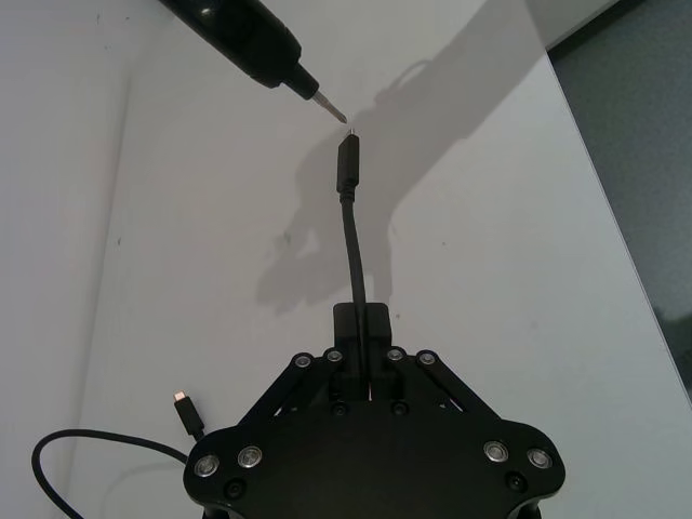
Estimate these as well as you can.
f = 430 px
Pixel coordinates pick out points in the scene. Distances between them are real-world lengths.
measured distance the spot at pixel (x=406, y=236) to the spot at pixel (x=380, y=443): 7 in
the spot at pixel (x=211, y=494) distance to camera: 4 in
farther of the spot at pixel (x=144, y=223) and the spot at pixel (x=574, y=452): the spot at pixel (x=144, y=223)
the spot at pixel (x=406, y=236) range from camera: 11 in
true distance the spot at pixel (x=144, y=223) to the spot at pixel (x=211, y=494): 18 in
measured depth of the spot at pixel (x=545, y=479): 4 in
